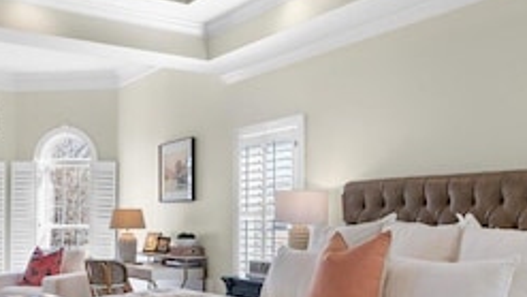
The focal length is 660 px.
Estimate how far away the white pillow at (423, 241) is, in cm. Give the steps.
Opposite edges: (386, 228), (461, 232)
True span ≈ 39.4 cm
Span in the image = sqrt((461 - 386)^2 + (232 - 228)^2) = 75 px
Depth = focal length * true span / span in the image = 660 * 39.4 / 75 = 346.7 cm
